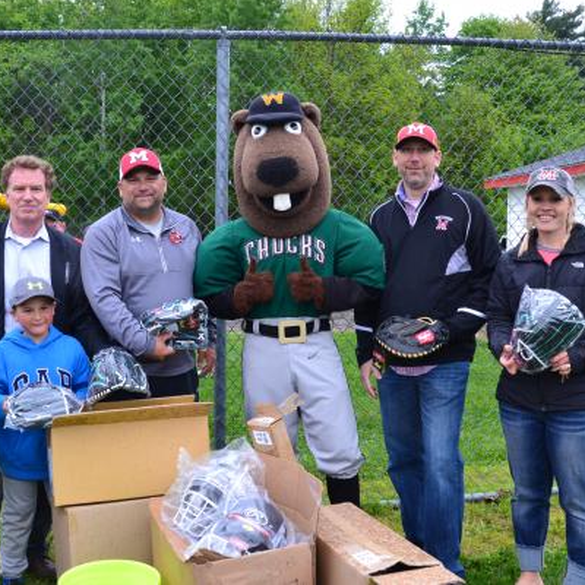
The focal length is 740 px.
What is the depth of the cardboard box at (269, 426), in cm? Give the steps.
Endpoints: (294, 393), (294, 457)
Physical span: about 24.6 cm
Apparent span = 457 - 393 = 64 px
Depth = focal length * physical span / apparent span = 740 * 24.6 / 64 = 284.4 cm
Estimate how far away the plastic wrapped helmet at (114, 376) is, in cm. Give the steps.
Endpoints: (87, 390), (150, 391)
Physical span: about 25.4 cm
Apparent span = sqrt((150 - 87)^2 + (391 - 390)^2) = 63 px
Depth = focal length * physical span / apparent span = 740 * 25.4 / 63 = 298.3 cm
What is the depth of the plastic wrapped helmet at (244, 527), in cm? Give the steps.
Endpoints: (200, 540), (285, 521)
Physical span: about 28.3 cm
Apparent span = sqrt((285 - 200)^2 + (540 - 521)^2) = 87 px
Depth = focal length * physical span / apparent span = 740 * 28.3 / 87 = 240.7 cm
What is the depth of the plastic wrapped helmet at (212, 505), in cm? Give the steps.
Endpoints: (178, 533), (248, 471)
Physical span: about 32.0 cm
Apparent span = sqrt((248 - 178)^2 + (533 - 471)^2) = 94 px
Depth = focal length * physical span / apparent span = 740 * 32.0 / 94 = 251.9 cm
